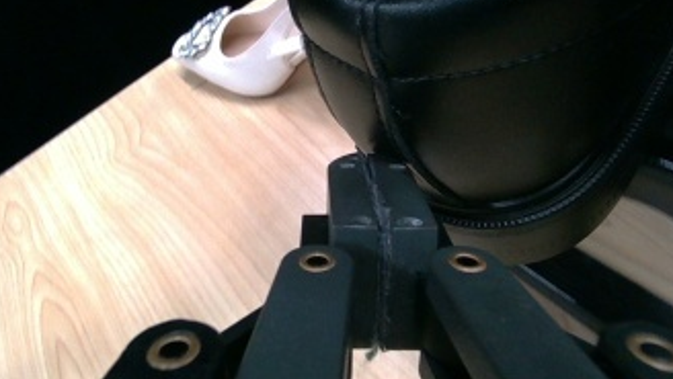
Q1. The point at (42, 220) closer than the point at (421, 119)? True or false?
A1. False.

Q2. The point at (341, 9) closer than the point at (159, 117)? True or false?
A2. True.

Q3. The point at (296, 195) closer than the point at (655, 224)? True or false?
A3. False.

Q4. Measure how far the point at (42, 220) and the point at (421, 119) are from each other. Reply in plain English.
A4. ~14.7 inches

